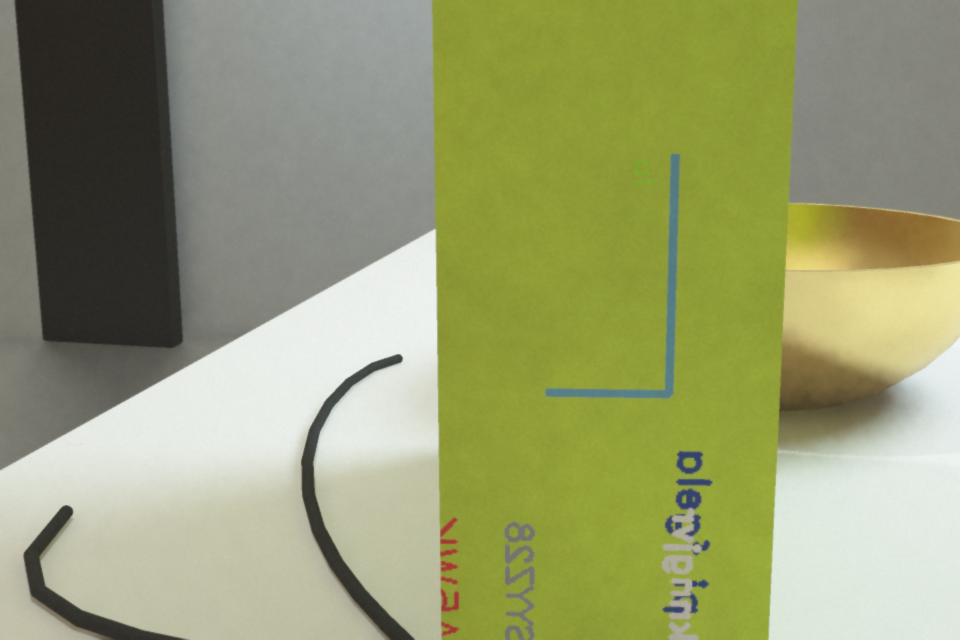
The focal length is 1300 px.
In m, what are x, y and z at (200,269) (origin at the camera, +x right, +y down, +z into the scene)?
(-0.754, -0.136, 3.506)

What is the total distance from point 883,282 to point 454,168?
226 millimetres

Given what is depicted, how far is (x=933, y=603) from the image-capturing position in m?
0.32

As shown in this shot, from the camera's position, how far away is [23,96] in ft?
10.96

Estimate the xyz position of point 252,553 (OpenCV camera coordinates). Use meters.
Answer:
(-0.061, 0.063, 0.350)

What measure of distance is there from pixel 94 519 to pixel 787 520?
0.20 meters

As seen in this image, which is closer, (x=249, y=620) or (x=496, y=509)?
(x=496, y=509)

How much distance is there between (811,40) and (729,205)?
3573mm

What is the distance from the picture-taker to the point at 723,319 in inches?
9.51

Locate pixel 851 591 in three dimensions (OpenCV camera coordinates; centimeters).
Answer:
(9.3, 6.8, 32.4)

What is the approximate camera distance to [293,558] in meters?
0.35

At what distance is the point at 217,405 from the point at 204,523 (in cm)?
12.0

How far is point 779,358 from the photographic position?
24.2 centimetres

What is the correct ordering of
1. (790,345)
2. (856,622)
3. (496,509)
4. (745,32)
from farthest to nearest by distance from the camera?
(790,345) → (856,622) → (496,509) → (745,32)

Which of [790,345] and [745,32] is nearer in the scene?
[745,32]

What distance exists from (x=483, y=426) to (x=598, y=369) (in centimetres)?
2.5

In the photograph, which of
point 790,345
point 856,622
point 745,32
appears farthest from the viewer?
point 790,345

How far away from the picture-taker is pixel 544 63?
234 mm

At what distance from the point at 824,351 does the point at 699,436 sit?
0.656ft

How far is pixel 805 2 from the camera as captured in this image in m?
3.59

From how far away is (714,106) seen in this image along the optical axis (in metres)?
0.23

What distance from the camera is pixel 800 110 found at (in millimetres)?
3656
